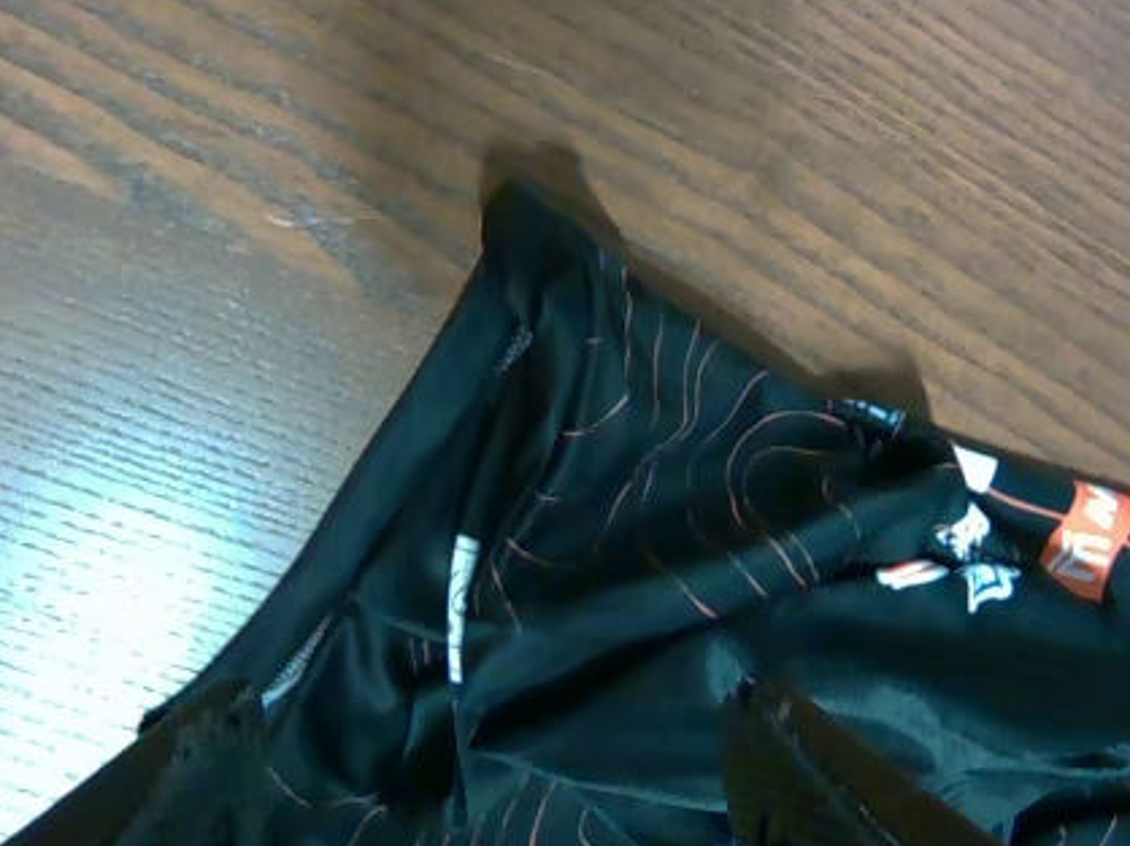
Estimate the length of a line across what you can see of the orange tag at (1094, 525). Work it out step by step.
True size ≈ 3.4 cm
Edges: (1068, 585), (1110, 491)
Size in pixels = √((1110 - 1068)² + (585 - 491)²) = 103 px
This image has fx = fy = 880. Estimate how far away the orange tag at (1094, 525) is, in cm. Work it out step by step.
Depth = focal length · true size / size in pixels = 880 · 3.4 / 103 = 29.0 cm
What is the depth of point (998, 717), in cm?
25.2
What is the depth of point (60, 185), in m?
0.211
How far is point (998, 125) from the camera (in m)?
0.256
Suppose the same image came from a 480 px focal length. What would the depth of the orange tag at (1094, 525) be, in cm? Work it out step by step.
Depth = focal length · true size / size in pixels = 480 · 3.4 / 103 = 15.8 cm
